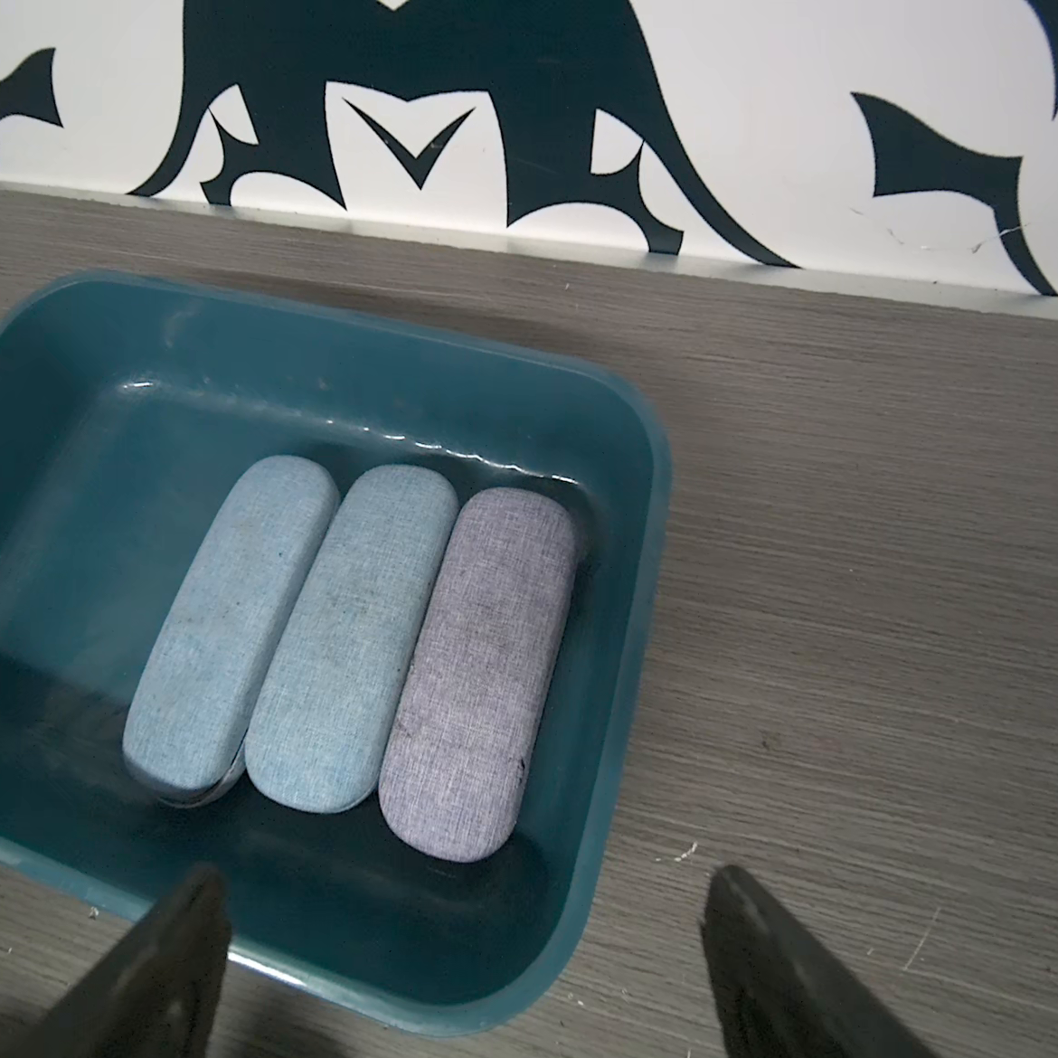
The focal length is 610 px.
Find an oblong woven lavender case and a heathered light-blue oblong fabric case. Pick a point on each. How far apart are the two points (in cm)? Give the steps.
Oblong woven lavender case: at (462, 740), depth ≈ 24.6 cm
Heathered light-blue oblong fabric case: at (203, 675), depth ≈ 27.0 cm
Offset across the image ≈ 11.7 cm
Depth offset = 27.0 − 24.6 = 2.4 cm
Distance = √(offset across the image² + depth offset²) = √(11.7² + 2.4²) = 11.9 cm
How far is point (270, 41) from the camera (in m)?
0.360
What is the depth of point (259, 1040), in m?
0.254
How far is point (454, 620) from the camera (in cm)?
26.2
